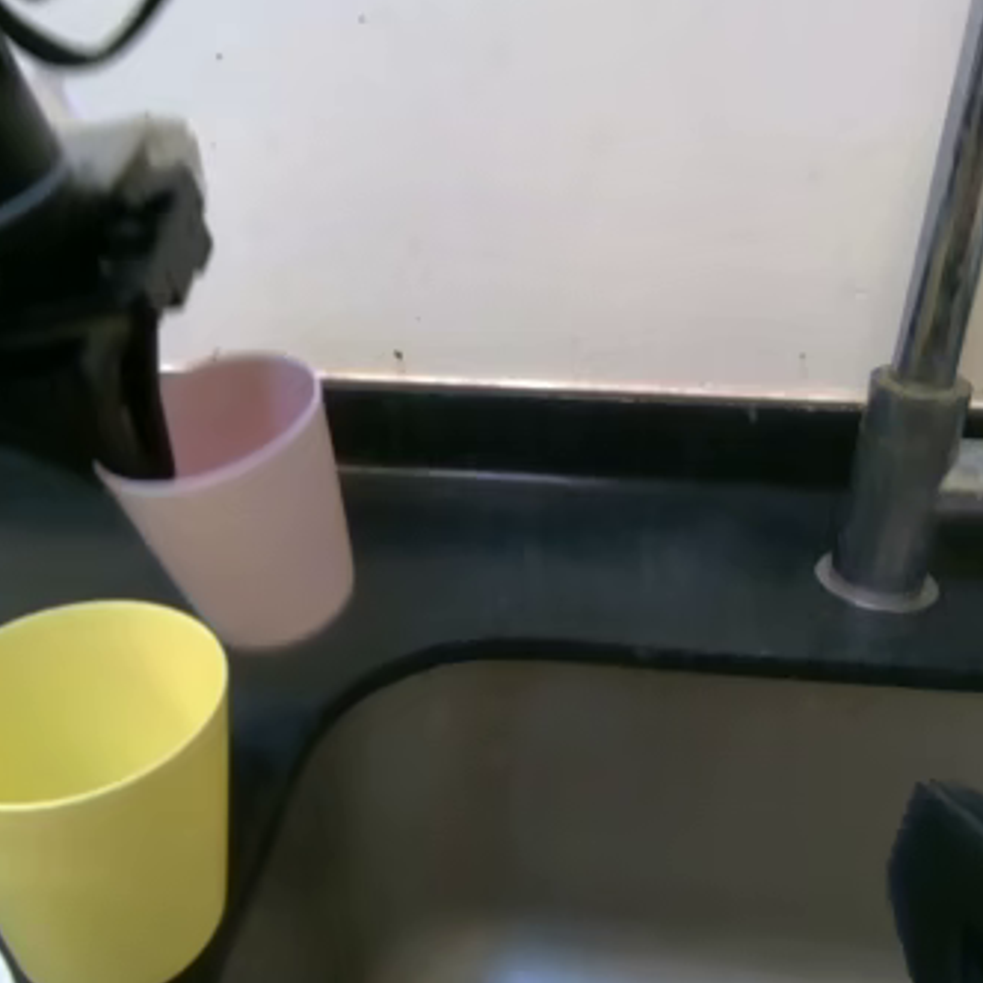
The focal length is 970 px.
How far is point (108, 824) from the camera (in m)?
0.21
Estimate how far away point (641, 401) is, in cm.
47.8
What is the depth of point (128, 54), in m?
0.46
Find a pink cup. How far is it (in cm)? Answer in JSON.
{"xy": [241, 522], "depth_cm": 29.2}
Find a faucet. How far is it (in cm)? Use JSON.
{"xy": [934, 475], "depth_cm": 37.6}
